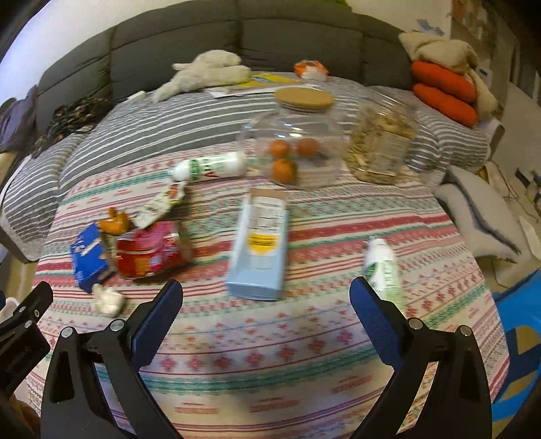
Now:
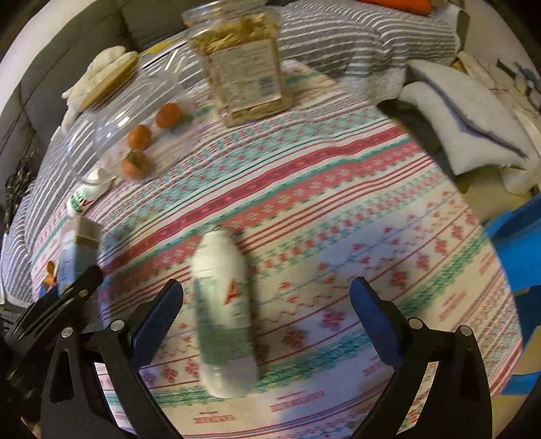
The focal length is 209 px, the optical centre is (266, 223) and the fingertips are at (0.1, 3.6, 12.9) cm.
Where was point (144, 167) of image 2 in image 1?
[294, 176]
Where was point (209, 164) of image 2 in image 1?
[351, 199]
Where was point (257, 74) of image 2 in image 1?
[393, 155]
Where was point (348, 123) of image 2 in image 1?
[423, 205]
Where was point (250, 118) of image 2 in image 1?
[372, 179]
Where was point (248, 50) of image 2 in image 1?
[398, 140]
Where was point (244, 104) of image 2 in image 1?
[376, 169]
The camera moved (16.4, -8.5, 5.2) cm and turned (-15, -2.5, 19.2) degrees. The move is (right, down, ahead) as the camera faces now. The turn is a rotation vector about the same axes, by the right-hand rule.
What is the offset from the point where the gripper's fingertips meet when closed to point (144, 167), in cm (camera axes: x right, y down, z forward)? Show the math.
In image 1: (294, 176)
Lens distortion: too large to triangulate
Estimated depth ≈ 20.9 cm
Right of the camera ≈ -14.3 cm
Down from the camera ≈ -6.6 cm
From the fingertips = (right, down, depth) − fingertips = (-14.3, -6.6, 20.9) − (0.1, 3.6, 12.9) = (-14.4, -10.2, 8.0) cm
Between the fingers? no
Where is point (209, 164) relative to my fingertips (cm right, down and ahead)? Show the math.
In image 1: (351, 199)
Lens distortion: too large to triangulate
Estimated depth ≈ 20.5 cm
Right of the camera ≈ -6.0 cm
Down from the camera ≈ -6.1 cm
From the fingertips = (right, down, depth) − fingertips = (-6.0, -6.1, 20.5) − (0.1, 3.6, 12.9) = (-6.1, -9.7, 7.6) cm
Between the fingers? no
